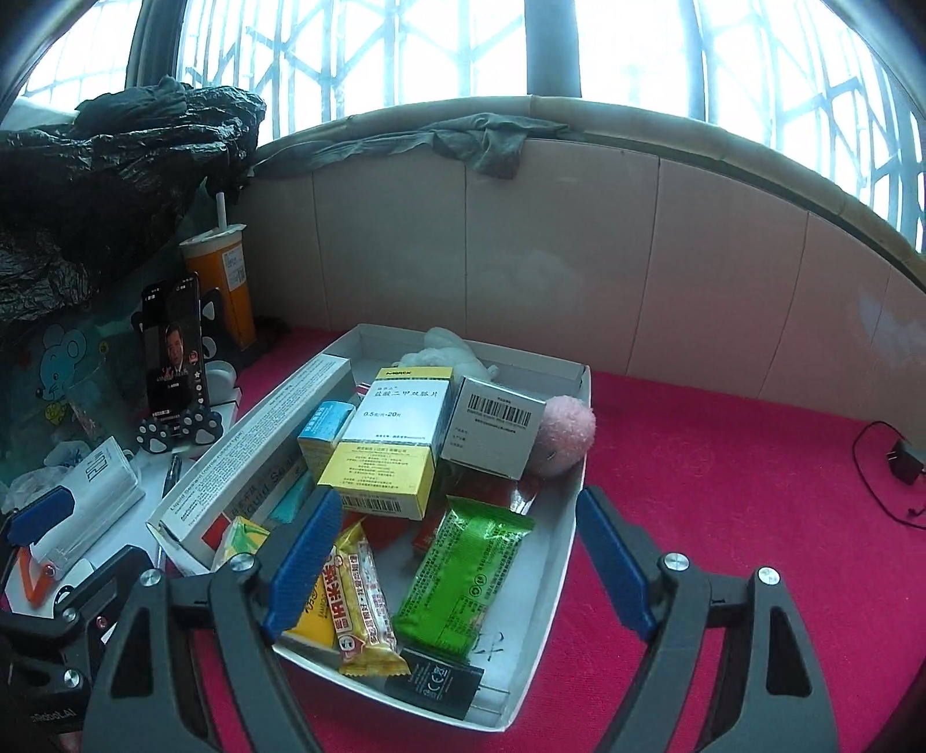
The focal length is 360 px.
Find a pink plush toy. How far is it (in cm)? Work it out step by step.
Pixel: (564, 440)
Endpoints: (552, 476), (576, 399)
Span in the image = √((576 - 552)² + (476 - 399)²) = 81 px
Actual span ≈ 5.3 cm
Distance = focal length × actual span / span in the image = 360 × 5.3 / 81 = 23.6 cm
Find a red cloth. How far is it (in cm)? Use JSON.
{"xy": [741, 485], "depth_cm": 24.1}
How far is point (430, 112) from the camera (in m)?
0.304
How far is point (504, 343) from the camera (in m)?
0.417
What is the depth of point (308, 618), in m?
0.139
